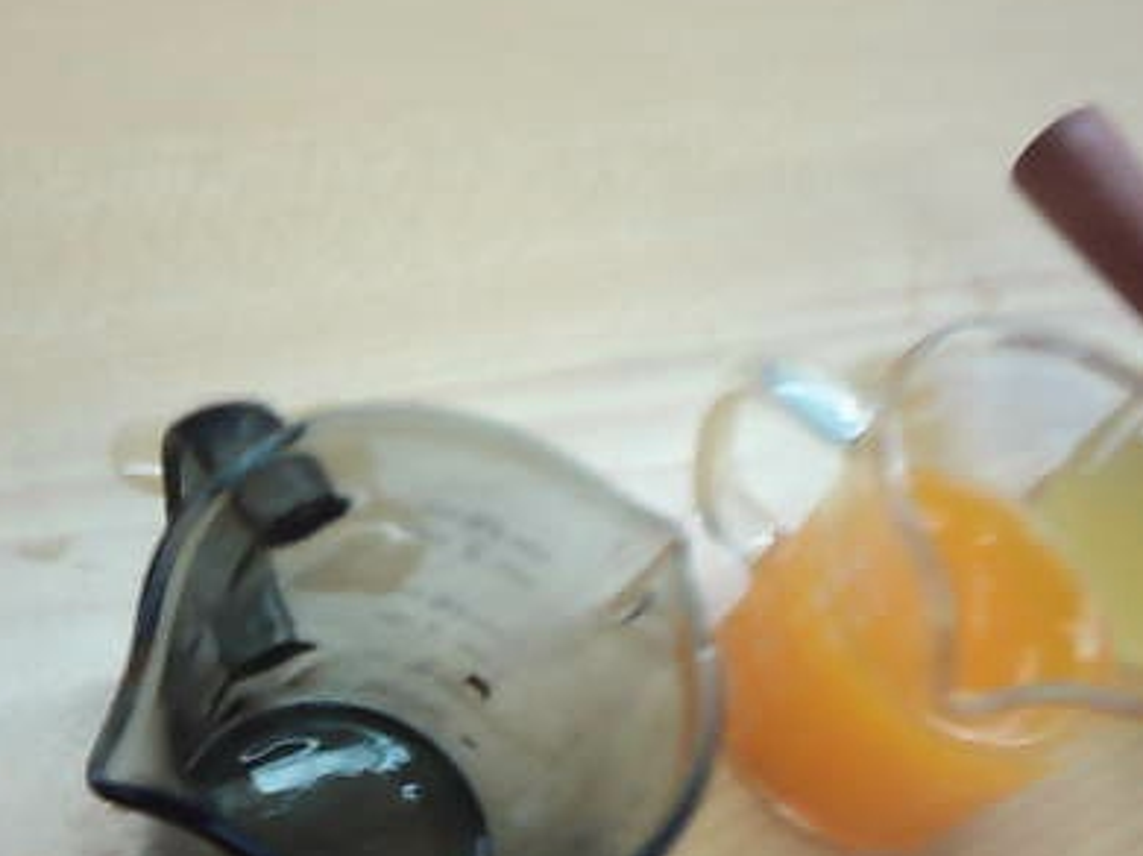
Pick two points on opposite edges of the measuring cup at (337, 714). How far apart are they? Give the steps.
Real size ≈ 5.5 cm
Opposite edges: (126, 666), (695, 796)
Size in the image = √((695 − 126)² + (796 − 666)²) = 584 px
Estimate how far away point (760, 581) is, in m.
0.20
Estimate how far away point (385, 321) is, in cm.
22.9
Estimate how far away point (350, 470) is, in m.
0.15
